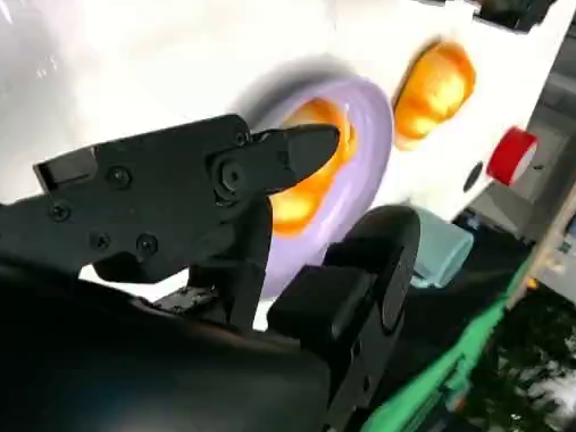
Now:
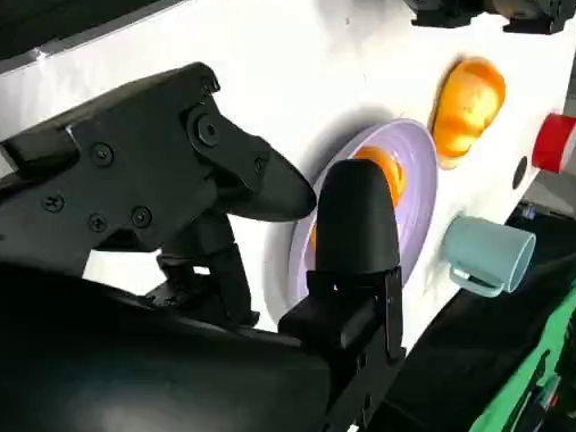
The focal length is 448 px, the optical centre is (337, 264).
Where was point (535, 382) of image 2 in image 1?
[445, 383]
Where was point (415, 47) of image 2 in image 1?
[394, 11]
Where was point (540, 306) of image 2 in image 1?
[464, 312]
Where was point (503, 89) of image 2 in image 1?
[472, 83]
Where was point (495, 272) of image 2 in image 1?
[427, 263]
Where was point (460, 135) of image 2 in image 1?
[422, 117]
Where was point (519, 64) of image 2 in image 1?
[495, 66]
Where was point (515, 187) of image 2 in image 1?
[465, 189]
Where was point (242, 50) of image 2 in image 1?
out of view
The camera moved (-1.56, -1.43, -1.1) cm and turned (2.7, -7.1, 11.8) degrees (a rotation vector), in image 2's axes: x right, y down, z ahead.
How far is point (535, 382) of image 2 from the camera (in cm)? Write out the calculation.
Same point in image 1: (445, 383)
Lens distortion: small
Without the rotation = (445, 383) rotated by (-2.7, 7.1, -11.8) degrees = (533, 379)
Disparity in y = 379 - 382 = -3 px, too small to triangulate
Depth ≈ 119.4 cm
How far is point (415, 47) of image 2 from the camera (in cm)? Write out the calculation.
Same point in image 1: (394, 11)
Lens distortion: small
Without the rotation = (394, 11) rotated by (-2.7, 7.1, -11.8) degrees = (398, 22)
Disparity in y = 22 - 47 = -25 px
Pixels from centre = 22 - 264 = -242 px
Depth = (focal length * move down - pixels from centre * move ahead) / disparity = (448 * (-1.43) - (-242) * (-1.1)) / (-25) = (-640.64 - 266.2) / (-25) = -906.84 / (-25) = 36.3 cm
